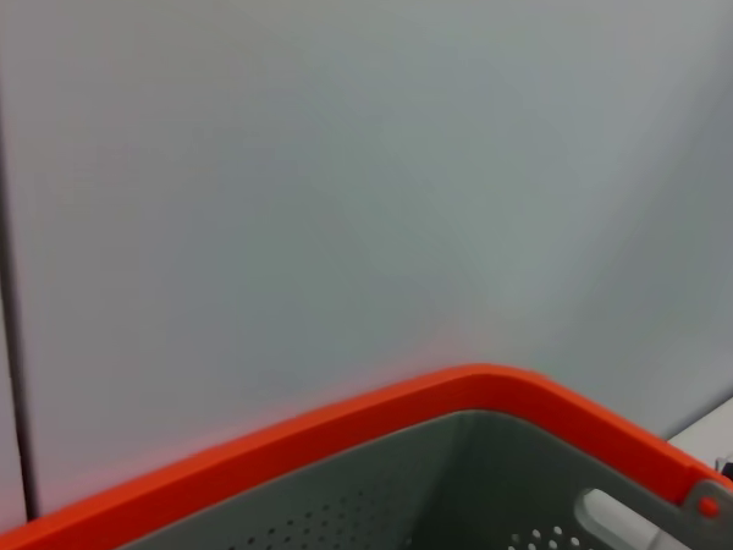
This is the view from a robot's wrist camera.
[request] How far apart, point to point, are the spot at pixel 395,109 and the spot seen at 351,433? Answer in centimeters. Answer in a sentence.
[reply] The distance separating the spot at pixel 395,109 and the spot seen at 351,433 is roughly 15.0 cm.
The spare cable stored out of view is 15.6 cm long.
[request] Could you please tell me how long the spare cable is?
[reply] The spare cable is 15.6 cm long.
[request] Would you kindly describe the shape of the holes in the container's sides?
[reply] The holes are small and round.
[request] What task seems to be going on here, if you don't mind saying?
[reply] Possibly reaching toward a basket.
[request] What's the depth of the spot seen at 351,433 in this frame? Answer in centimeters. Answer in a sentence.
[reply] The spot seen at 351,433 has a depth from the camera of 34.6 cm.
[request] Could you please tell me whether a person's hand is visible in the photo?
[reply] No, it isn't.
